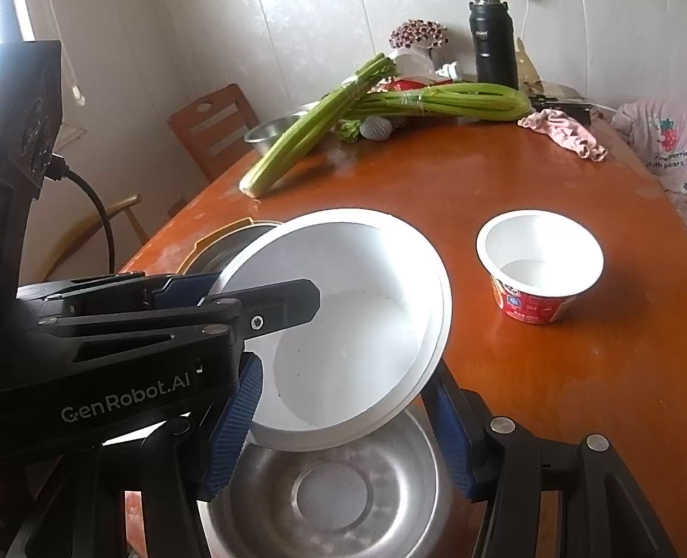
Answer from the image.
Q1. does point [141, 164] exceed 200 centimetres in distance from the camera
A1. No

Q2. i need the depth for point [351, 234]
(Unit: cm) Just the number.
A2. 15.5

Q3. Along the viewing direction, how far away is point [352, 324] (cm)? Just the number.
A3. 16.2

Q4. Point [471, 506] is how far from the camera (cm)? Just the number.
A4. 16.2

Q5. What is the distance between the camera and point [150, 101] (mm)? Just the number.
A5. 1094

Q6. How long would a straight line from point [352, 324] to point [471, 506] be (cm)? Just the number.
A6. 13.9

